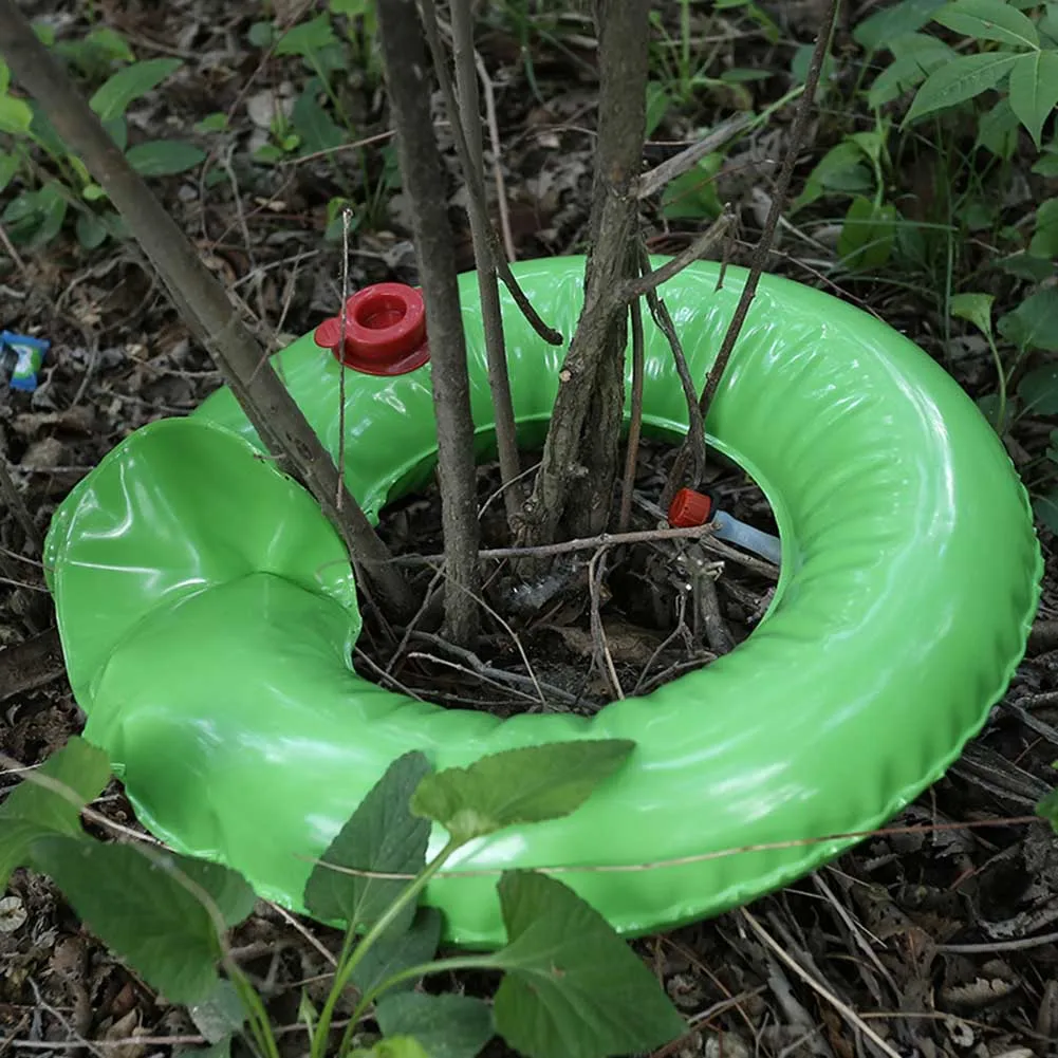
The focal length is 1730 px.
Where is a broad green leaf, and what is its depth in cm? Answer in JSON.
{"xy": [517, 785], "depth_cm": 116.2}
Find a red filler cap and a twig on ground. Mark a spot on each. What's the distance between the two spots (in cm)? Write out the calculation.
Red filler cap: pixel (379, 330), depth ~ 148.8 cm
Twig on ground: pixel (568, 544), depth ~ 132.6 cm
Offset in the image plane ~ 24.0 cm
Depth offset = 148.8 - 132.6 = 16.2 cm
Total distance = sqrt(offset in the image plane**2 + depth offset**2) = sqrt(24.0**2 + 16.2**2) = 29.0 cm
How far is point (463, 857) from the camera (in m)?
1.19
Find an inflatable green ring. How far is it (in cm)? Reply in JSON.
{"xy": [715, 740], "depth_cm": 122.3}
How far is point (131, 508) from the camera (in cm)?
140.8
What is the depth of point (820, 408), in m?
1.42
